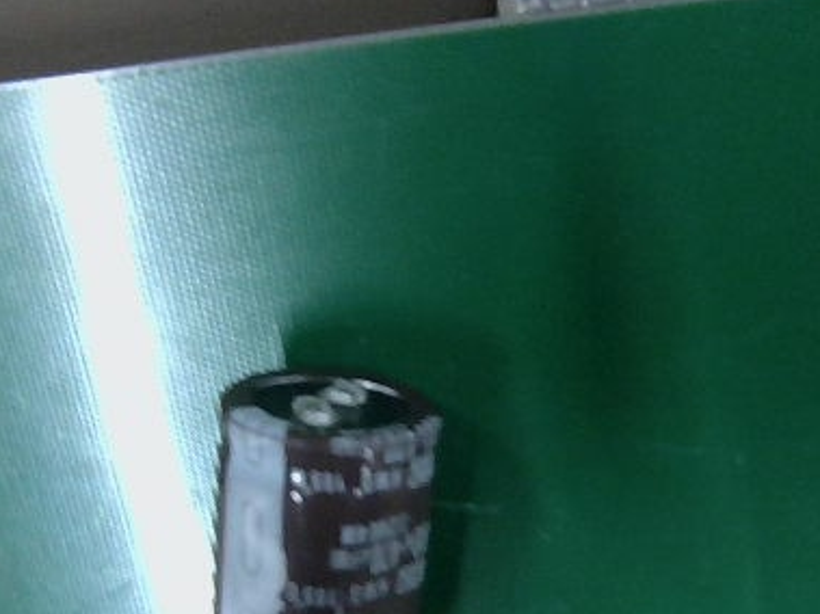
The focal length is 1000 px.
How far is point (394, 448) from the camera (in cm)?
12.9
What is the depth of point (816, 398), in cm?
14.7
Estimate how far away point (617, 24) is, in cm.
13.1
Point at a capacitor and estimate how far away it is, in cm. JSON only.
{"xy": [327, 455], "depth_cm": 12.6}
